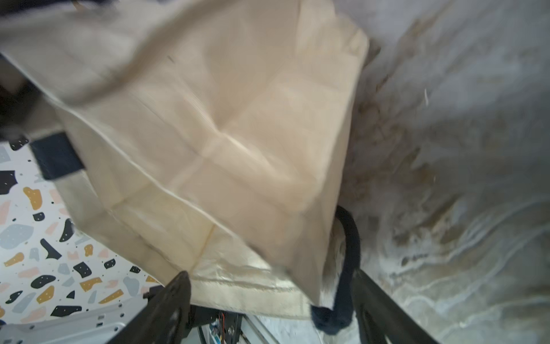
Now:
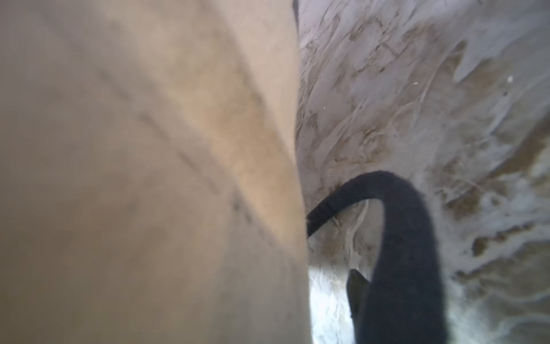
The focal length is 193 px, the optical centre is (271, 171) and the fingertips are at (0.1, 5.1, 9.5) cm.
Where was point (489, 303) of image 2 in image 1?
[403, 289]
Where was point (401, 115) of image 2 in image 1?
[380, 177]
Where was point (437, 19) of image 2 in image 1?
[408, 126]
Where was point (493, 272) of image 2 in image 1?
[408, 275]
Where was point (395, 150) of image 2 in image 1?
[373, 197]
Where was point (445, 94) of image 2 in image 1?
[404, 174]
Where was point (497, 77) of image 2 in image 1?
[429, 175]
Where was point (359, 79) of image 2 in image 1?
[360, 142]
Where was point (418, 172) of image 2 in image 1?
[384, 214]
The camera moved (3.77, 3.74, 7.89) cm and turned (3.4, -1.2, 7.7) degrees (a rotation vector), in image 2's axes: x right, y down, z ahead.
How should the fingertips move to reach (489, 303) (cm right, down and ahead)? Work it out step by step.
In image 1: (403, 289)
Lens distortion: small
With the camera's turn undone = (403, 289) rotated by (-3.4, 1.2, -7.7) degrees = (430, 287)
Parallax in x = 430 - 489 = -59 px
Pixels from centre = 430 - 271 = 159 px
Depth = (focal length * move right - pixels from centre * move ahead) / parallax = (193 * 3.77 - 159 * 7.89) / (-59) = (727.61 - 1254.51) / (-59) = -526.9 / (-59) = 8.9 cm
Right of the camera ≈ 10.1 cm
Down from the camera ≈ 5.7 cm
From the fingertips = (right, down, depth) - fingertips = (10.1, 5.7, 8.9) - (0.1, 5.1, 9.5) = (10.0, 0.6, -0.6) cm
Would the fingertips close on that exact spot? no
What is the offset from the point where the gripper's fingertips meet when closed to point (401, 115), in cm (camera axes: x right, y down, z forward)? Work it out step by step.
In image 1: (380, 177)
Lens distortion: small
With the camera's turn undone = (380, 177) rotated by (-3.4, 1.2, -7.7) degrees = (386, 173)
Parallax in y = 173 - 115 = 58 px
Pixels from centre = 173 - 171 = 2 px
Depth = (focal length * move down - pixels from centre * move ahead) / parallax = (193 * 3.74 - 2 * 7.89) / 58 = (721.82 - 15.78) / 58 = 706.04 / 58 = 12.2 cm
Right of the camera ≈ 8.3 cm
Down from the camera ≈ -3.3 cm
From the fingertips = (right, down, depth) - fingertips = (8.3, -3.3, 12.2) - (0.1, 5.1, 9.5) = (8.2, -8.4, 2.7) cm
Would the fingertips close on that exact spot? no
